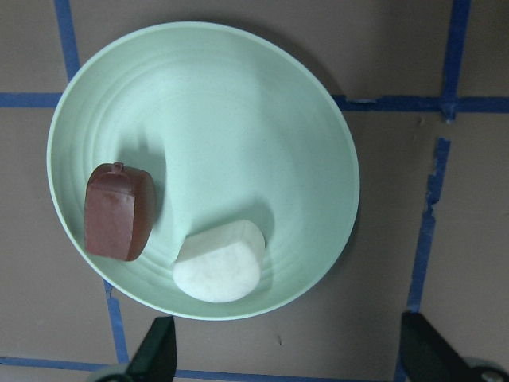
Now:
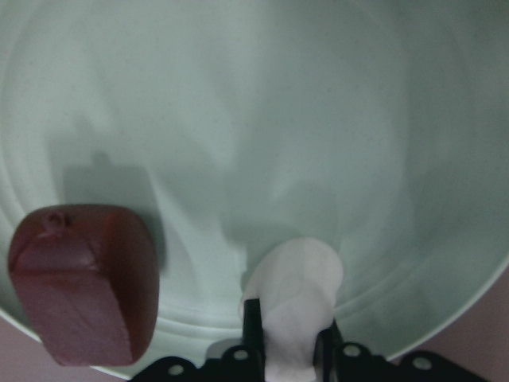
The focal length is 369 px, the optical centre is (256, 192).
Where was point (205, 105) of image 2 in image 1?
[203, 134]
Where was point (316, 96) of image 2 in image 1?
[258, 142]
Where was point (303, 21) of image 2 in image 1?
[256, 106]
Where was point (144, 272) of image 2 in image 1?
[149, 210]
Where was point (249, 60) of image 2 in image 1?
[229, 117]
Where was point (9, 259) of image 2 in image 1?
[90, 179]
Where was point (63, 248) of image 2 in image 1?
[117, 180]
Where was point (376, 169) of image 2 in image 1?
[285, 189]
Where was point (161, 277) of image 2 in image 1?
[154, 227]
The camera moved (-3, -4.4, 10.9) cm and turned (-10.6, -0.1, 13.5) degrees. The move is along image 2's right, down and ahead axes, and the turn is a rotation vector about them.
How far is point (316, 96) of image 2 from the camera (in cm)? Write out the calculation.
Same point in image 1: (258, 142)
Lens distortion: small
With the camera's turn undone = (258, 142) rotated by (10.6, 0.1, -13.5) degrees = (238, 71)
Disparity in x = 238 − 316 = -78 px
Pixels from centre = 238 − 256 = -18 px
Depth = (focal length × move right − pixels from centre × move ahead) / disparity = (369 × (-3) − (-18) × 10.9) / (-78) = (-1107 − (-196.2)) / (-78) = -910.8 / (-78) = 11.7 cm
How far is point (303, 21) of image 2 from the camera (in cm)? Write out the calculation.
Same point in image 1: (256, 106)
Lens distortion: small
With the camera's turn undone = (256, 106) rotated by (10.6, 0.1, -13.5) degrees = (227, 33)
Disparity in x = 227 − 303 = -76 px
Pixels from centre = 227 − 256 = -29 px
Depth = (focal length × move right − pixels from centre × move ahead) / disparity = (369 × (-3) − (-29) × 10.9) / (-76) = (-1107 − (-316.1)) / (-76) = -790.9 / (-76) = 10.4 cm
